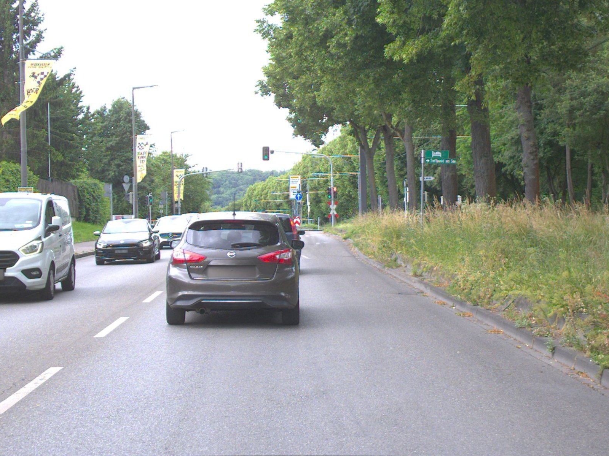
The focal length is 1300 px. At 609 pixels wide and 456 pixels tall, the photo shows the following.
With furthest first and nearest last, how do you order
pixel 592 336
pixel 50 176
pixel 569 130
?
pixel 569 130 → pixel 50 176 → pixel 592 336

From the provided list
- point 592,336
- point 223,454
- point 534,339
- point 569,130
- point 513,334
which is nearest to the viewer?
point 223,454

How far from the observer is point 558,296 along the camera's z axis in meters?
16.6

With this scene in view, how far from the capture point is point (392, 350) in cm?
1450

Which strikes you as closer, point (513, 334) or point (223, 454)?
point (223, 454)

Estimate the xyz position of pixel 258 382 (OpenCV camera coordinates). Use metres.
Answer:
(-0.41, 1.37, 11.66)

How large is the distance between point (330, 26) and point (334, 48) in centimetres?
62

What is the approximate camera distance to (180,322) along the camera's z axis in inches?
664

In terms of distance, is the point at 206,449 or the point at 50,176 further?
the point at 50,176

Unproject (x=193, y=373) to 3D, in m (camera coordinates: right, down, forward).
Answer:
(-1.05, 1.37, 12.33)

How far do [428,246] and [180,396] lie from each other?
19.6m

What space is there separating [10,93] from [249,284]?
202 ft

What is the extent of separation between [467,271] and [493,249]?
37.1 inches

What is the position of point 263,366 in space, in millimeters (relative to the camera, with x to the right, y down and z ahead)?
(-402, 1356, 12879)

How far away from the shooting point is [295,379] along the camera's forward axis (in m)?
12.0

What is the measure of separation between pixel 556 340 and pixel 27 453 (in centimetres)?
776

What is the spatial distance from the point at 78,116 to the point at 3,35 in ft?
22.3

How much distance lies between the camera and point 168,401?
1047cm

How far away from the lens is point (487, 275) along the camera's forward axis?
21645 mm

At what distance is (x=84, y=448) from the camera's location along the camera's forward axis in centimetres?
845

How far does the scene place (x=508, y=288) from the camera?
1967 cm

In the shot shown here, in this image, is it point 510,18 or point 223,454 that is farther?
point 510,18

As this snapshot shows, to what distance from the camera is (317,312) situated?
19821 millimetres
